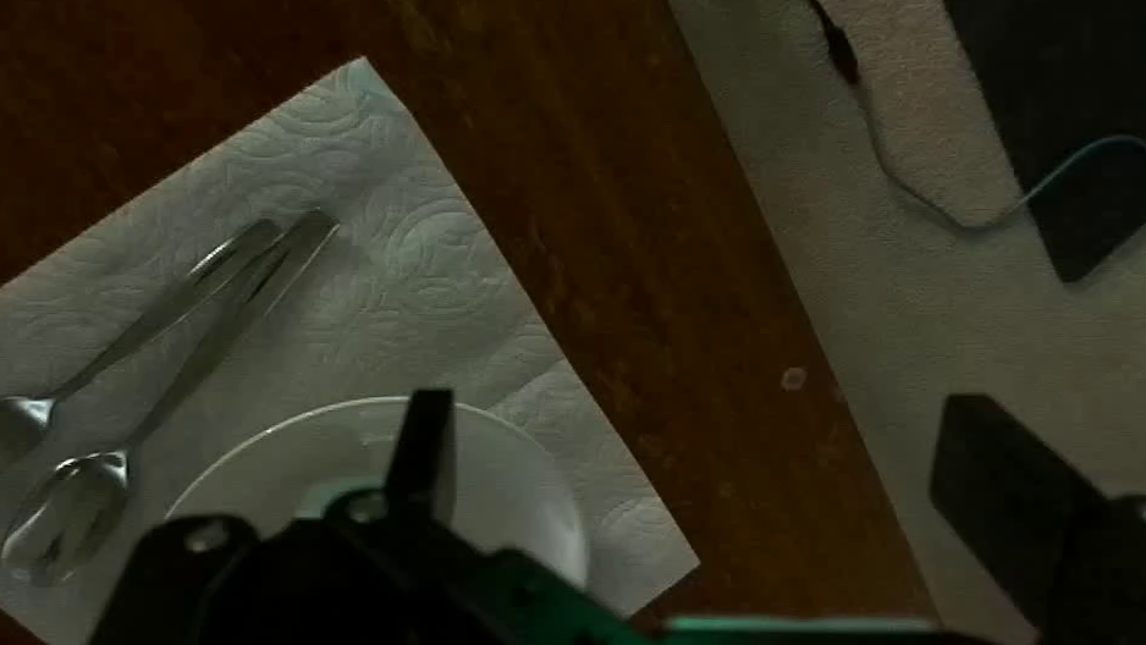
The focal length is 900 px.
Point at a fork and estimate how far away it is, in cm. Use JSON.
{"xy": [3, 431], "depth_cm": 37.9}
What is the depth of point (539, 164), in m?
0.410
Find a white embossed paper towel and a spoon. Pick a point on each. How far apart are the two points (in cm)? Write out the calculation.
White embossed paper towel: at (409, 315), depth: about 41.9 cm
Spoon: at (72, 508), depth: about 39.6 cm
Offset in the image plane: about 16.9 cm
Depth offset = 41.9 - 39.6 = 2.3 cm
Straight-line distance = sqrt(offset in the image plane^2 + depth offset^2) = sqrt(16.9^2 + 2.3^2) = 17.1 cm
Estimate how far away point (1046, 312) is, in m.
1.579
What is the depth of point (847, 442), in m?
0.534
